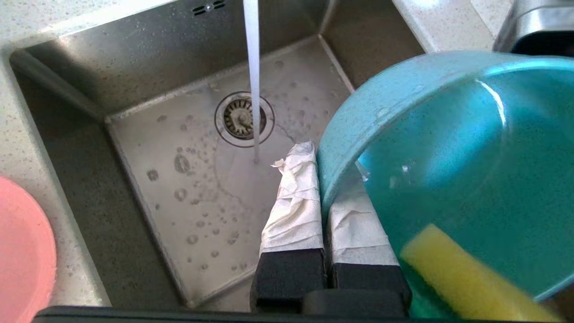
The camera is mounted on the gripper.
Depth reading at the surface at (x=152, y=84)?
Answer:
506 mm
Tell me the distance from the viewpoint to the surface at (x=73, y=50).
Answer:
374 mm
The surface at (x=15, y=254) — depth?
Answer:
276 mm
